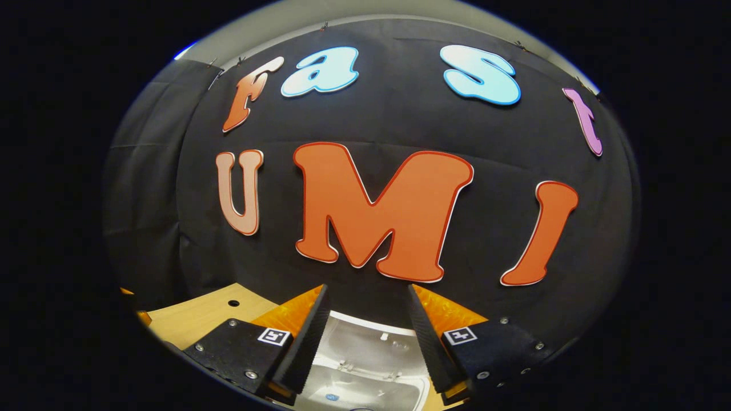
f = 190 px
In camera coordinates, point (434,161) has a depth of 29.5 centimeters.
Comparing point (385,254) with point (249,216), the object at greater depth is point (249,216).
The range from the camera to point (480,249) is 31.1 centimeters.
